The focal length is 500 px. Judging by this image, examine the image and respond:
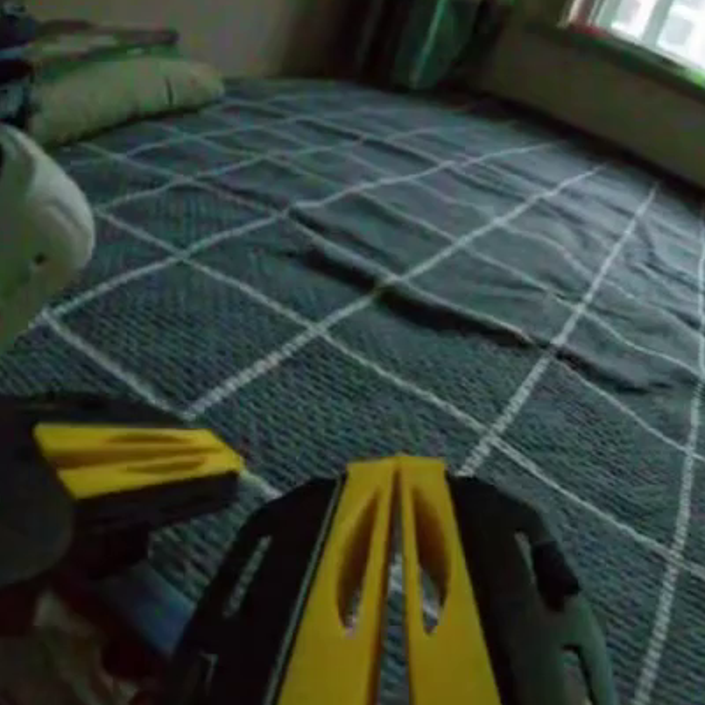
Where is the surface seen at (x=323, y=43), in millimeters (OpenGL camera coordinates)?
(-145, 1314, -1950)

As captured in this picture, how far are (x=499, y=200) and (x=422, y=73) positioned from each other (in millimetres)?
1229

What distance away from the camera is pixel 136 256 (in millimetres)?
608

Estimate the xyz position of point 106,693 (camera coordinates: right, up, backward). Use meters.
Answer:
(-0.153, -0.189, -0.228)

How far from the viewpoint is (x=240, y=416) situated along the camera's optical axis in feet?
1.36

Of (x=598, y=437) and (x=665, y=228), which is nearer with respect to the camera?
(x=598, y=437)

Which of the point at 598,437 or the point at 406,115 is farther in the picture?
the point at 406,115

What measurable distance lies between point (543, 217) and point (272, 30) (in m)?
1.42

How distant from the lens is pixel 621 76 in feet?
5.72

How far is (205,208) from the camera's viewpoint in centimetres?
74.2

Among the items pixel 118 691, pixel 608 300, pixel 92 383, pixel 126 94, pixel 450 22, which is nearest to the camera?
pixel 118 691

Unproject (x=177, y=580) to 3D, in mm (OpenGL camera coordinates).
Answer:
(-114, -137, -280)

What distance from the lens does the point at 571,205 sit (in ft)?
3.60

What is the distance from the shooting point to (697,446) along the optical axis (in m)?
0.49

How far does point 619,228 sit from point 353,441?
98.6 centimetres

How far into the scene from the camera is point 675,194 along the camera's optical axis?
1616 mm

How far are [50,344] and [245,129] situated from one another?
845mm

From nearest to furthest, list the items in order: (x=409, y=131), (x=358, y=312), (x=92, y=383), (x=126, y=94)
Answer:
(x=92, y=383), (x=358, y=312), (x=126, y=94), (x=409, y=131)

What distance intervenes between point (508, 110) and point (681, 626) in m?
2.18

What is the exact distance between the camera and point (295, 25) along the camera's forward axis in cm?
180.0

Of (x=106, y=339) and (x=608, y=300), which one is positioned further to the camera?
(x=608, y=300)

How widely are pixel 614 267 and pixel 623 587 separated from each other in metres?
0.70

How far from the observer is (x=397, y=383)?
1.581 ft
